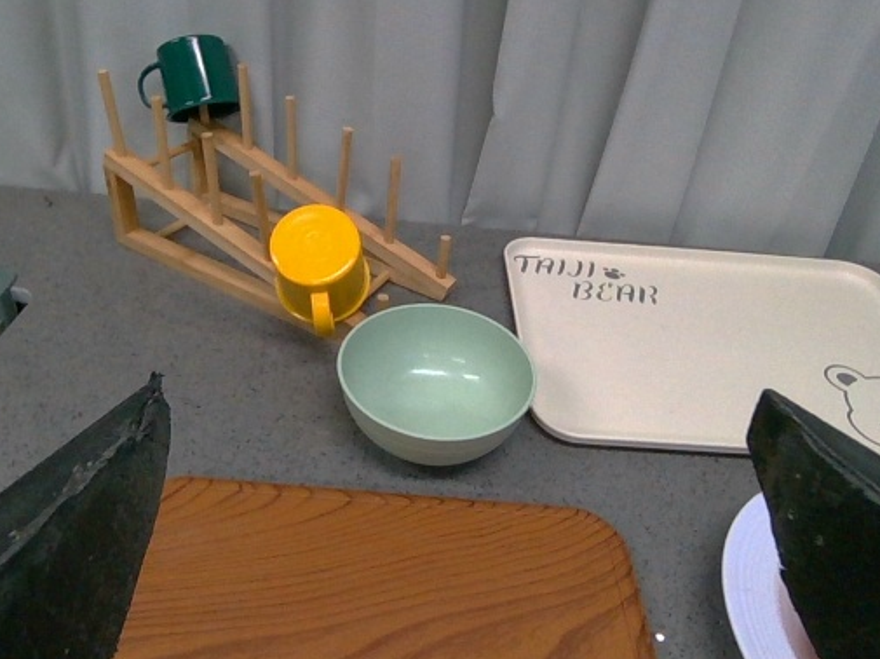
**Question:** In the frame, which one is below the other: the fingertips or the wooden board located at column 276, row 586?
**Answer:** The wooden board located at column 276, row 586 appears below the fingertips in the frame.

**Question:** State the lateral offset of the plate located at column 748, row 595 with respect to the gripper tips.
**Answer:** It's 0.186 meters to the right.

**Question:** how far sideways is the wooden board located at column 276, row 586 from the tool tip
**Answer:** Roughly 0.072 meters to the left.

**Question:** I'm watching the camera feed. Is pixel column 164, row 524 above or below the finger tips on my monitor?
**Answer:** Pixel column 164, row 524 appears below the finger tips in the image.

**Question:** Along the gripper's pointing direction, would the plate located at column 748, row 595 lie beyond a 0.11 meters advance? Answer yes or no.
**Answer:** Yes.

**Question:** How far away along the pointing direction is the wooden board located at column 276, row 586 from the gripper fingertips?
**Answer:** Still 0.168 meters.

